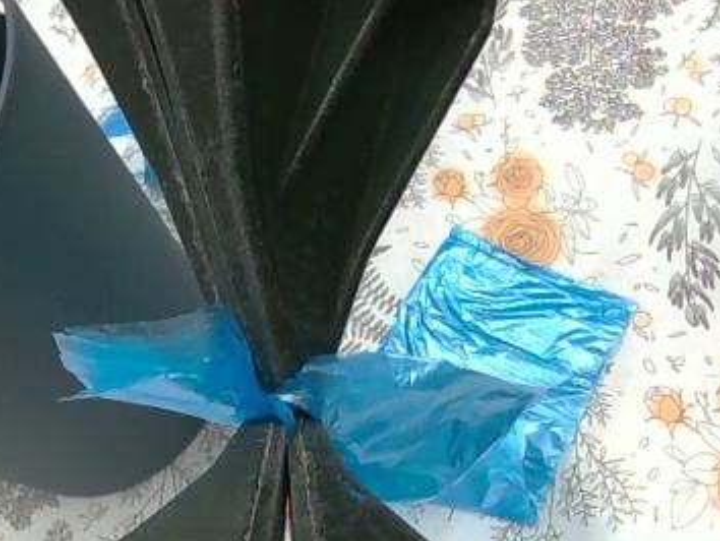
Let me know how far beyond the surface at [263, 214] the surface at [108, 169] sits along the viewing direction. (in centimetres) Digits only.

19.3

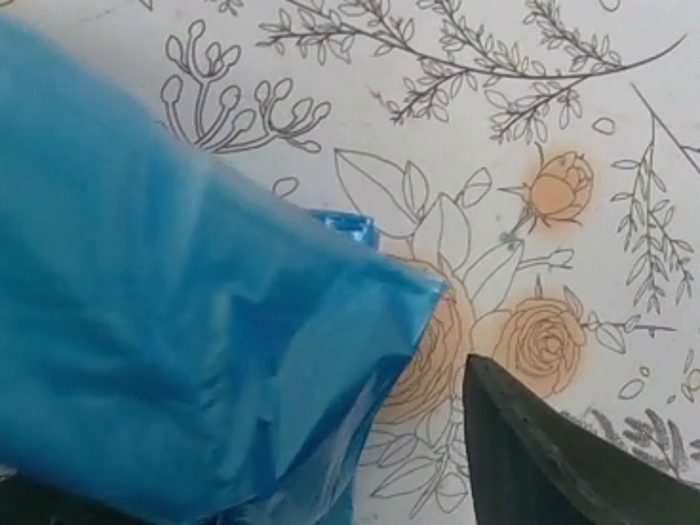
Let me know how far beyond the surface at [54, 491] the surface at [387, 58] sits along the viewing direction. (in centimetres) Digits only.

7.5

